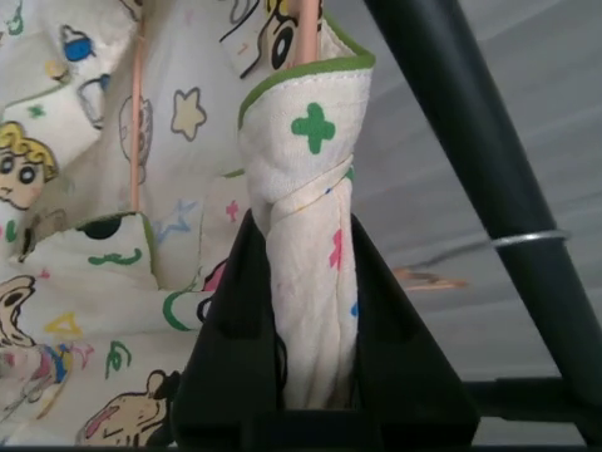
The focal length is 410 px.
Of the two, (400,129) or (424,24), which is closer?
(424,24)

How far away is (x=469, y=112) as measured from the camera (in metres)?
0.18

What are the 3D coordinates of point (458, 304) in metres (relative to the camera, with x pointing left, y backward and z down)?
(-0.416, -1.124, 0.209)

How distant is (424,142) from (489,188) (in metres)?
0.64

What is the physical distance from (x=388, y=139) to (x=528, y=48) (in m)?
0.26

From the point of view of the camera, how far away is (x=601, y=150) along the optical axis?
76.0cm

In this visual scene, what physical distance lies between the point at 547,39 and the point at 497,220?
602mm

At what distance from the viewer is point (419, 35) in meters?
0.16

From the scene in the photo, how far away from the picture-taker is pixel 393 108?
0.77 m

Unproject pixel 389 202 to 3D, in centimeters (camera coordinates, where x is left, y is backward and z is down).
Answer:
(-19.2, -92.2, -5.1)

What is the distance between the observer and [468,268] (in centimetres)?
102.8

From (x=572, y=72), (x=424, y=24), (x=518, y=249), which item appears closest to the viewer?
(x=424, y=24)

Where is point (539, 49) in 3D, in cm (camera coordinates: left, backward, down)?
(-37.4, -67.2, -27.8)

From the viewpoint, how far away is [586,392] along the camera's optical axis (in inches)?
10.37

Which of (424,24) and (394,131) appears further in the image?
(394,131)

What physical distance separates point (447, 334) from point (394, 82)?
793 mm

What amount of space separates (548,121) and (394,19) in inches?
28.19

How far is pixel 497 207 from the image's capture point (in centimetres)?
20.7

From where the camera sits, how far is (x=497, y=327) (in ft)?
3.77

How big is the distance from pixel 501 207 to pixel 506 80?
0.61m

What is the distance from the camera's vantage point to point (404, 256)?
3.441ft

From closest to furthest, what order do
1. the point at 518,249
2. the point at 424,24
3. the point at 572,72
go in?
the point at 424,24 → the point at 518,249 → the point at 572,72
